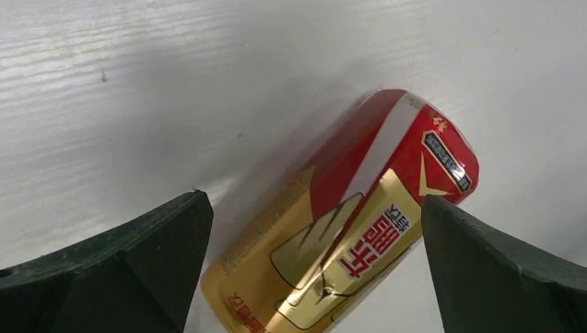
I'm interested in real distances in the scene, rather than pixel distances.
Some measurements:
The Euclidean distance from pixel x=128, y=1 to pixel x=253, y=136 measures 8.8 cm.
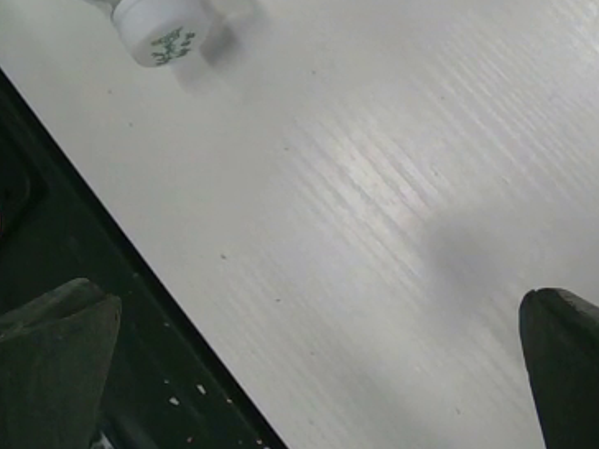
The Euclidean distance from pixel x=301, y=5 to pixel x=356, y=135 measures 5.4 cm.
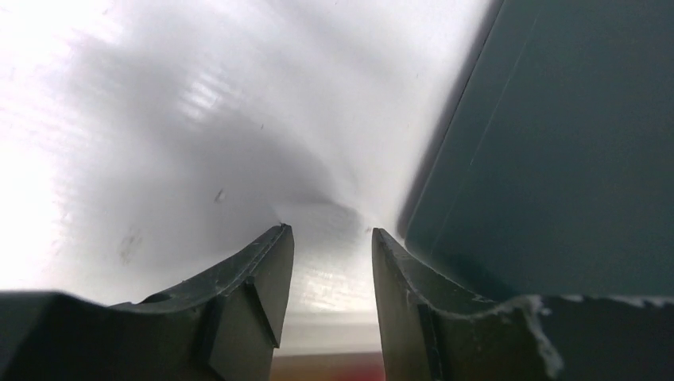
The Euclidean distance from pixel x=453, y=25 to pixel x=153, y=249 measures 16.7 cm.
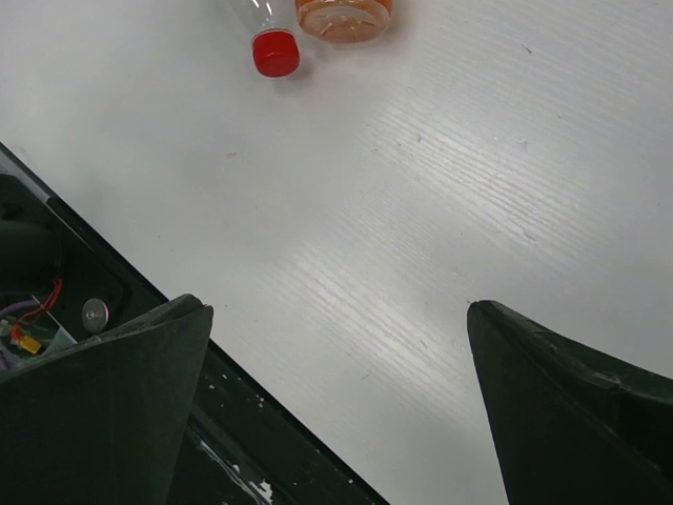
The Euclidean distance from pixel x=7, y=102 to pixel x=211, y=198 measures 27.3 cm.
